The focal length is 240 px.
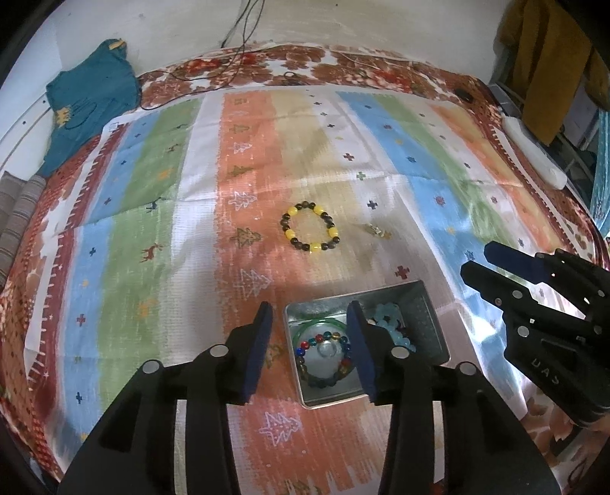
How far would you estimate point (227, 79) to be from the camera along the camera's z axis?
0.55 m

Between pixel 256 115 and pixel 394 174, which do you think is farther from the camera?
pixel 256 115

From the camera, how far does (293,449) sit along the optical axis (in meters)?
0.17

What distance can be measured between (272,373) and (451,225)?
348mm

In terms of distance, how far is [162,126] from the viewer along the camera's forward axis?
1.382 ft

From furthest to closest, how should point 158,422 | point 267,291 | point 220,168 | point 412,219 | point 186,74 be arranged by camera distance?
point 186,74 > point 220,168 > point 412,219 > point 267,291 > point 158,422

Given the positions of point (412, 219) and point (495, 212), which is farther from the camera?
point (495, 212)

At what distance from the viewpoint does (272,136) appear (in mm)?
410

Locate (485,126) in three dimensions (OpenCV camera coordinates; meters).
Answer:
(0.647, -0.456, 0.584)

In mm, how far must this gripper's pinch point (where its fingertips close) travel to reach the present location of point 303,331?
121

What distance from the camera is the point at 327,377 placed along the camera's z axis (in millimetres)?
215

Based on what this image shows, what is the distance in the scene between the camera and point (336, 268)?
28.7cm

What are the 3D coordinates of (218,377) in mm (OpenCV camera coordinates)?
(-30, 43, 66)

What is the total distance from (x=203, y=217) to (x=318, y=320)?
208mm

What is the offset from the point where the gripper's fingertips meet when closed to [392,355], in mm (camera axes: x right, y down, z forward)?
(30, 3, -56)

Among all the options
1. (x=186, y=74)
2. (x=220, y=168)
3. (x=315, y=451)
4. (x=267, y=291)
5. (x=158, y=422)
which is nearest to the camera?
(x=158, y=422)

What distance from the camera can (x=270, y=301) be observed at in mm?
257

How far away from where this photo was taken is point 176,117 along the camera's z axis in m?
0.44

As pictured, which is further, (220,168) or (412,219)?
(220,168)

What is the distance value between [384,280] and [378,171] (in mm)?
198

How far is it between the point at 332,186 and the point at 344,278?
6.01 inches

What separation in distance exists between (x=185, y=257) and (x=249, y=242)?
0.284ft

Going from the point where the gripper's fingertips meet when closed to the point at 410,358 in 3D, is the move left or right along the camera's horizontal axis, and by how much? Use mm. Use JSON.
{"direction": "right", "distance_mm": 36}

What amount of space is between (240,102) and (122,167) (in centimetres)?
31.9

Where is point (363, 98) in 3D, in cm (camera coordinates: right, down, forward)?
(15.5, -43.4, 55.4)

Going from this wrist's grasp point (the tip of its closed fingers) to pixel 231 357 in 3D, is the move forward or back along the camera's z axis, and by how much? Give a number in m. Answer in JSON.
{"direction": "back", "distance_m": 0.055}

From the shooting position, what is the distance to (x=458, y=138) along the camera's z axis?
20.39 inches
